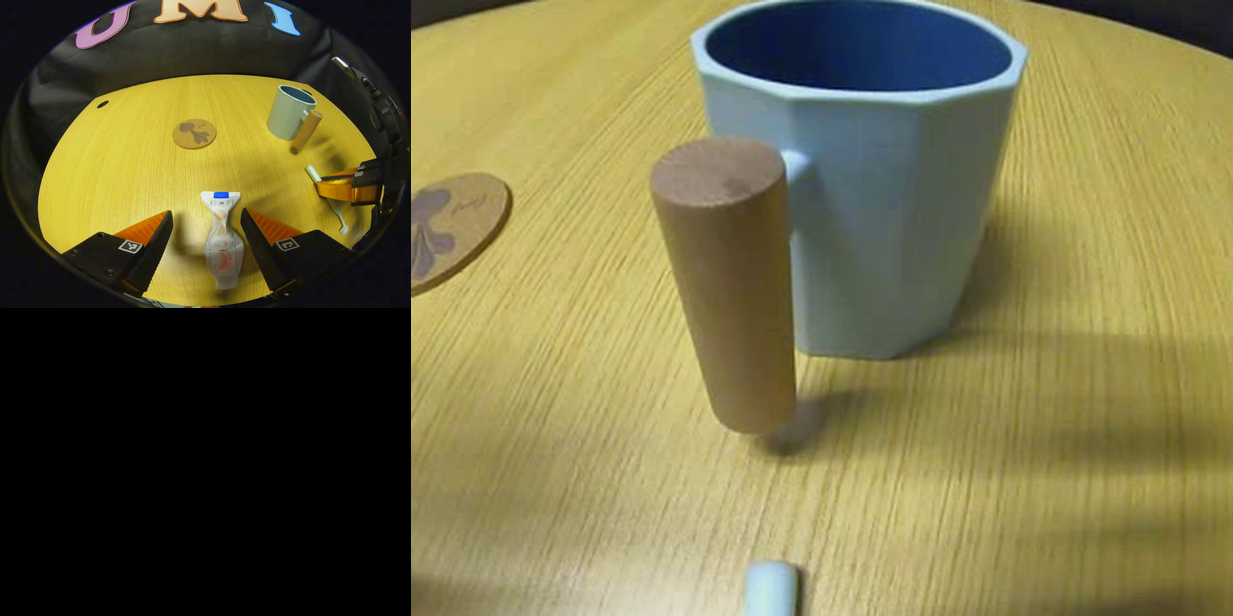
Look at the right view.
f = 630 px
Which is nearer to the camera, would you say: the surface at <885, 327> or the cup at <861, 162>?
the cup at <861, 162>

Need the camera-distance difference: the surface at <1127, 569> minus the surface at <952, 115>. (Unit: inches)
about 1.1 inches

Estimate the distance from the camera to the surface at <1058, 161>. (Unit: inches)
about 10.3 inches

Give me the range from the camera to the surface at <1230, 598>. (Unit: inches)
about 5.4 inches

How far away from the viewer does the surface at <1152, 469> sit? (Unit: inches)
about 6.5 inches

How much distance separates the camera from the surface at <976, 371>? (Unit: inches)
about 7.4 inches

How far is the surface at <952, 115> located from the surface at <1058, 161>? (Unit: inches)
about 6.7 inches

